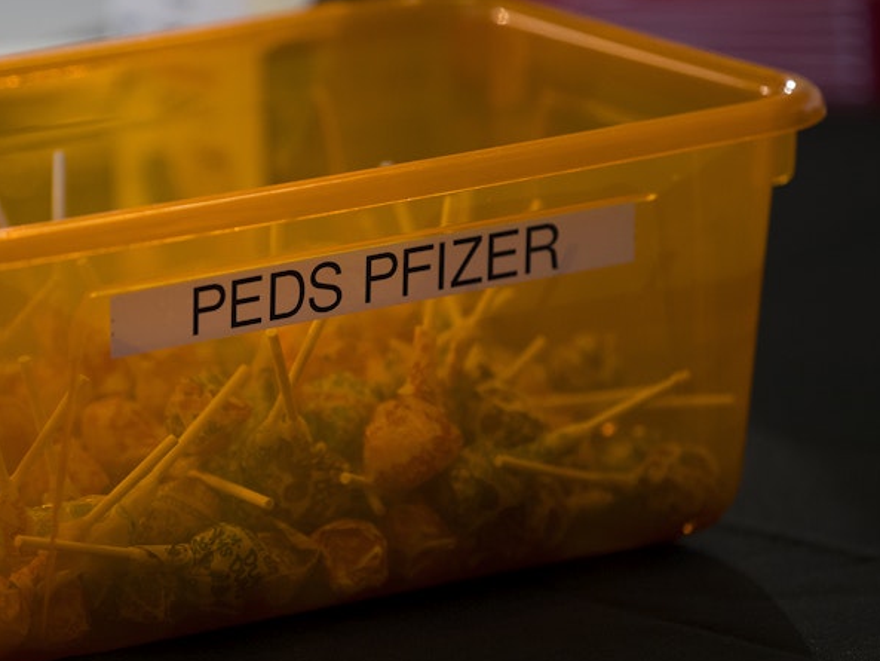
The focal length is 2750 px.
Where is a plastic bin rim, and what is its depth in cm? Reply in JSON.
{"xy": [238, 204], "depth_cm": 67.9}
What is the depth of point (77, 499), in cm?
69.4
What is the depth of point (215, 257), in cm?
68.6
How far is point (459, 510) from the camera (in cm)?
73.6
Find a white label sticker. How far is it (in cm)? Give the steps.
Location: (368, 279)
Endpoints: (115, 324), (631, 230)
Size in the image = sqrt((631 - 115)^2 + (324 - 230)^2) = 524 px
Actual size ≈ 13.6 cm
Distance from the camera = focal length * actual size / size in the image = 2750 * 13.6 / 524 = 71.4 cm
